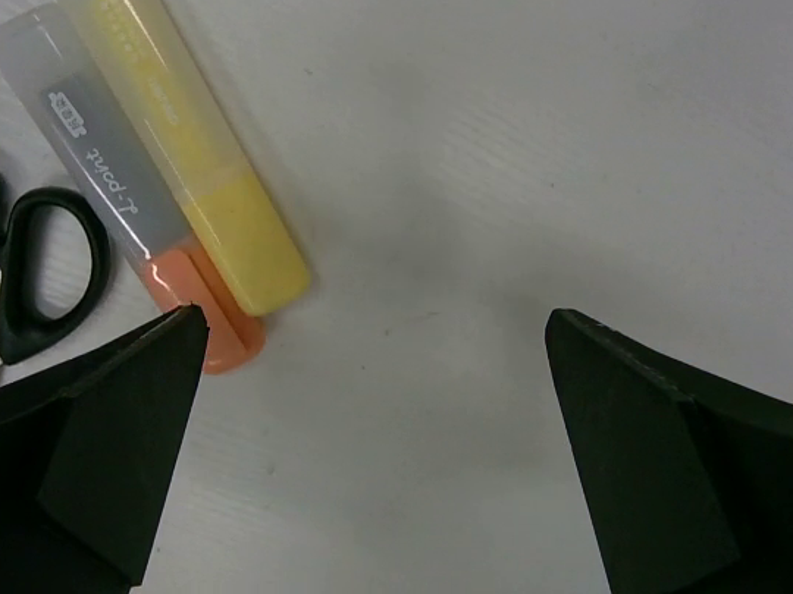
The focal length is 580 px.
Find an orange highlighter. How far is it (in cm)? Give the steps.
Position in the image: (40, 52)
Opposite edges: (16, 16), (237, 364)
Span in the image = √((237 - 16)² + (364 - 16)²) = 412 px
True span ≈ 11.8 cm
Distance = focal length · true span / span in the image = 580 · 11.8 / 412 = 16.6 cm
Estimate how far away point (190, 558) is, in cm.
22.1
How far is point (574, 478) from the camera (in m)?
0.232
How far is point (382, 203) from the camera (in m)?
0.188
